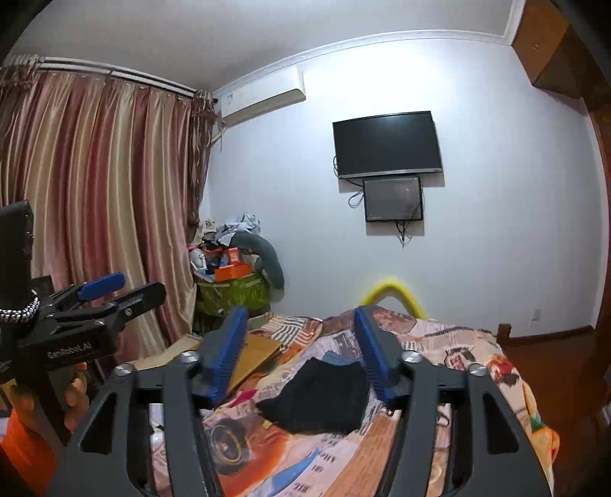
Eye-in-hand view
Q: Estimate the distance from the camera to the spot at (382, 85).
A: approximately 1348 millimeters
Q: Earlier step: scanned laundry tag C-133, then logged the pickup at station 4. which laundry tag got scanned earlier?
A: The scanned laundry tag was C-133.
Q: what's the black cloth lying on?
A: It's lying on the colorful patterned bedding.
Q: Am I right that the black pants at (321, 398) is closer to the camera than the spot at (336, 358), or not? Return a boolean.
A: true
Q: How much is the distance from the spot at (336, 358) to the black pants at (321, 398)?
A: approximately 217 millimeters
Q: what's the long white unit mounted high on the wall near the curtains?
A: An air conditioner
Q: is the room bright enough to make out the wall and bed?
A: Yes, the wall and bed are lit well enough to see clearly.
